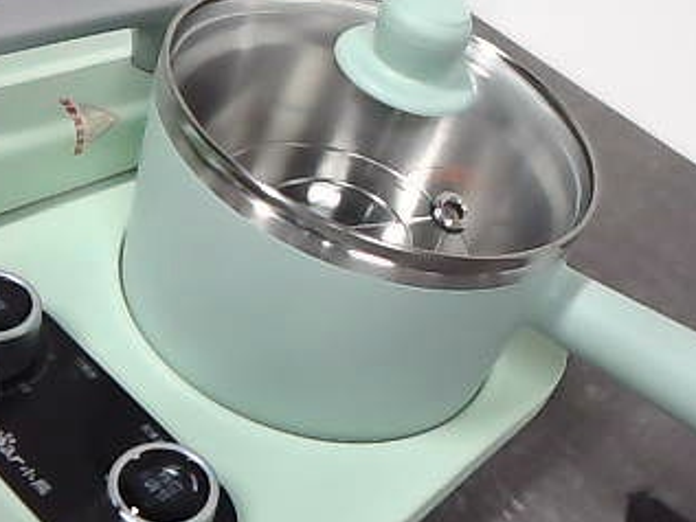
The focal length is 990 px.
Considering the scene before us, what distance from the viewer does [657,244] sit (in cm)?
62.1

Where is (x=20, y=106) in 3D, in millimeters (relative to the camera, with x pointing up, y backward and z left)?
(57, -370, 120)

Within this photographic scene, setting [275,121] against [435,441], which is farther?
[275,121]

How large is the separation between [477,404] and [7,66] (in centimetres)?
21.8

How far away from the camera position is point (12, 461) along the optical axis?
30.1 cm

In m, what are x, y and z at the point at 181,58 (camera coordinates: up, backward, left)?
(0.070, -0.345, 0.057)

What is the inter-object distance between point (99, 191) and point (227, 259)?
0.116m

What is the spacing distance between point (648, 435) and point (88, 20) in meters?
0.322

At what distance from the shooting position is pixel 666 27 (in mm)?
708

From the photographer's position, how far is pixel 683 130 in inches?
28.46

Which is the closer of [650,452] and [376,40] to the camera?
[376,40]

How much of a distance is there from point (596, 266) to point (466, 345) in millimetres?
277

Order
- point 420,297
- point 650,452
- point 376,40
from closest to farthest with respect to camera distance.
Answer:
point 420,297
point 376,40
point 650,452

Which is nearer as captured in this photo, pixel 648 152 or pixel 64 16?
pixel 64 16

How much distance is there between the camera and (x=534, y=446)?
1.495 feet

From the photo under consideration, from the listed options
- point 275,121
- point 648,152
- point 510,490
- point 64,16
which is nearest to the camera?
point 64,16

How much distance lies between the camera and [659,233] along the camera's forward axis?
2.078ft

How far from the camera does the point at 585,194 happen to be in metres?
0.345

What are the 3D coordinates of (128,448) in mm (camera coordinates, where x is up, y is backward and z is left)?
(-60, -315, 70)

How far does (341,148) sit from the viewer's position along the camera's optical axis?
391 millimetres

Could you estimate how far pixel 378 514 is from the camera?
0.330 metres

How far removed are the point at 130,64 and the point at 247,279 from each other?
5.61 inches

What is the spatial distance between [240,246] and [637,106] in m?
0.515
